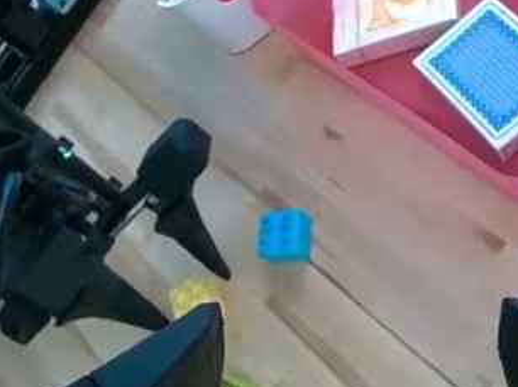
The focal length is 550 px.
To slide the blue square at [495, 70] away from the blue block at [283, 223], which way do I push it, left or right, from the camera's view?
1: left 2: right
2
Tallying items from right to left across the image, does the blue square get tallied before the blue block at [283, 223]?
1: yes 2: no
1
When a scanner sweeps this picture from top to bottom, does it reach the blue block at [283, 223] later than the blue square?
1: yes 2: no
1
